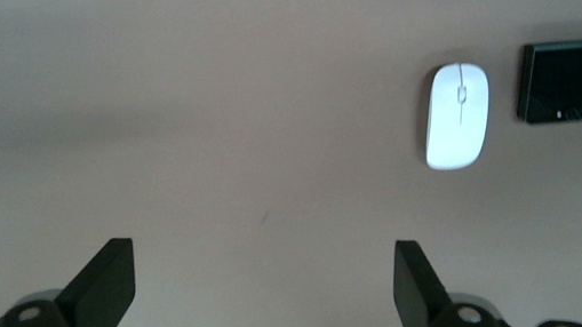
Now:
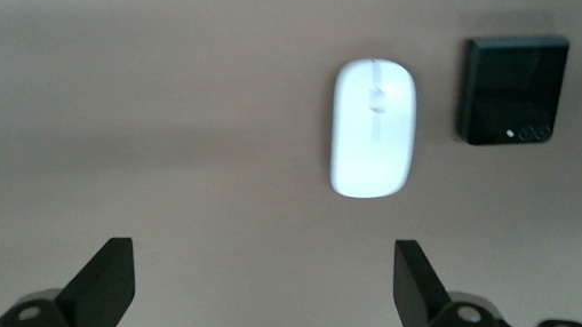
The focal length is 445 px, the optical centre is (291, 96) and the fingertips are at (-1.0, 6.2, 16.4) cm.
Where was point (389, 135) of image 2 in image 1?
[468, 119]
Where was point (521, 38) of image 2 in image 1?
[567, 42]
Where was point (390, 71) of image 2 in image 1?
[470, 72]
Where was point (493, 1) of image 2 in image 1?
[545, 16]
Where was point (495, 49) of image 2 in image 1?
[547, 52]
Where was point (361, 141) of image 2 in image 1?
[448, 125]
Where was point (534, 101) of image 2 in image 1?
[577, 89]
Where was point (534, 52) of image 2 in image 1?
[576, 52]
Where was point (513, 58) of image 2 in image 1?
[561, 58]
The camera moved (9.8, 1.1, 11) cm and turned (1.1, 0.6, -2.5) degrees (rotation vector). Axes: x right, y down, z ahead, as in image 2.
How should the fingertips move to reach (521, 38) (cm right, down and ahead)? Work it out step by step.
In image 1: (567, 42)
Lens distortion: small
Corrected for the turn = (567, 42) rotated by (-1.1, -0.6, 2.5) degrees = (562, 63)
Disparity in x = 562 - 521 = 41 px
Pixels from centre = 562 - 291 = 271 px
Depth = (focal length * move right - pixels from centre * move ahead) / disparity = (445 * 9.8 - 271 * 11) / 41 = (4361 - 2981) / 41 = 1380 / 41 = 33.7 cm
Right of the camera ≈ 17.6 cm
Down from the camera ≈ -4.4 cm
From the fingertips = (right, down, depth) - fingertips = (17.6, -4.4, 33.7) - (-1.0, 6.2, 16.4) = (18.6, -10.6, 17.3) cm
Between the fingers? no
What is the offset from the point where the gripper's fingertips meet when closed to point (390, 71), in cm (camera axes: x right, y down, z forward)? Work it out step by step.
In image 1: (470, 72)
Lens distortion: small
Corrected for the turn = (470, 72) rotated by (-1.1, -0.6, 2.5) degrees = (465, 88)
Disparity in x = 465 - 390 = 75 px
Pixels from centre = 465 - 291 = 174 px
Depth = (focal length * move right - pixels from centre * move ahead) / disparity = (445 * 9.8 - 174 * 11) / 75 = (4361 - 1914) / 75 = 2447 / 75 = 32.6 cm
Right of the camera = (x - centre x) * depth / focal length = (390 - 291) * 32.6 / 445 = 7.3 cm
Down from the camera = (y - centre y) * depth / focal length = (71 - 96) * 32.6 / 445 = -1.8 cm
From the fingertips = (right, down, depth) - fingertips = (7.3, -1.8, 32.6) - (-1.0, 6.2, 16.4) = (8.3, -8.0, 16.2) cm
Between the fingers? no
